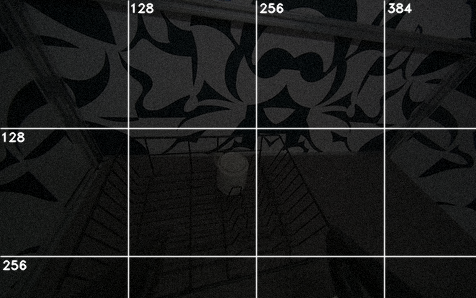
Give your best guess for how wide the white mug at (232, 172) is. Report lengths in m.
The physical width of the white mug at (232, 172) comes out to 0.080 m.
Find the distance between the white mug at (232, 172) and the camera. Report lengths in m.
In camera coordinates, the white mug at (232, 172) has a depth of 0.414 m.
